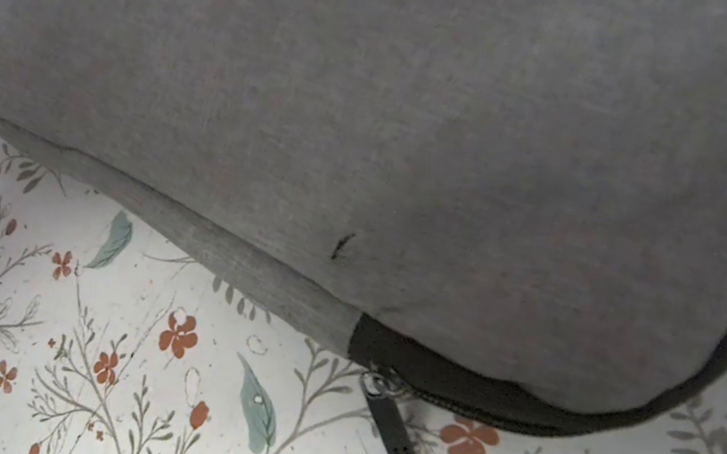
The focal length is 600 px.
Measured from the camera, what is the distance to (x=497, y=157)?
16.0cm

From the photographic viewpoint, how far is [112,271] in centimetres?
22.7

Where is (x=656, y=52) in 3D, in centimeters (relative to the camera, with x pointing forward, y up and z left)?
(15.4, 3.4, -6.0)

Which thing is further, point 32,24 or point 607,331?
point 32,24

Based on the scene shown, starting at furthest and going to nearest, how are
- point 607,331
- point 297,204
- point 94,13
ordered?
point 94,13 → point 297,204 → point 607,331

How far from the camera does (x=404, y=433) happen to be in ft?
0.584

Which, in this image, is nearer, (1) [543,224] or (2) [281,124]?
(1) [543,224]

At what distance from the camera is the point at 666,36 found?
154mm

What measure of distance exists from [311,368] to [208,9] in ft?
0.375

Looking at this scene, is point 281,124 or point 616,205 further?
point 281,124

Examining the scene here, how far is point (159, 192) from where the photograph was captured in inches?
7.59

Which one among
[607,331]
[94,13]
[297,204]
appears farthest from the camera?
[94,13]

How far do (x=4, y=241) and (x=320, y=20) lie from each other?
17.5cm

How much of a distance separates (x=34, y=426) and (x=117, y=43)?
14.9 centimetres

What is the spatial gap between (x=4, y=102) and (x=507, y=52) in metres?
0.184

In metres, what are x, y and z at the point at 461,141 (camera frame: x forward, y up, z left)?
(0.163, 0.019, -0.022)

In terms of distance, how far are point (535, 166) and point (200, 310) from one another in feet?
0.390

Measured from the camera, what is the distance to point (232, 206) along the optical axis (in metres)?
0.180

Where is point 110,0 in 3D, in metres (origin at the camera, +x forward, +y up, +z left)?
(0.213, 0.077, 0.092)

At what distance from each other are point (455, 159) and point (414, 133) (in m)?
0.013

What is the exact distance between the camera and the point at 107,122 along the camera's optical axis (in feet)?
0.666

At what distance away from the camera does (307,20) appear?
0.184m

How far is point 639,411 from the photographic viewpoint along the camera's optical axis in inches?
5.64
